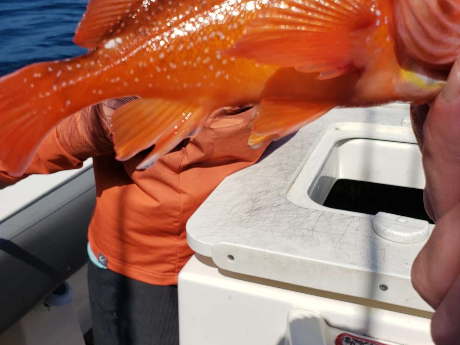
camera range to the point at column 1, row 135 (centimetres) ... 93
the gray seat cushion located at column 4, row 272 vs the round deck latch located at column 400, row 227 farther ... gray seat cushion
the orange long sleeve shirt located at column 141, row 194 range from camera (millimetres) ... 1460
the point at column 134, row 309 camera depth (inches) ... 62
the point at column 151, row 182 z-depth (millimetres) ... 1440
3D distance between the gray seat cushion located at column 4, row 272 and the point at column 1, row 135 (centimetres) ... 84
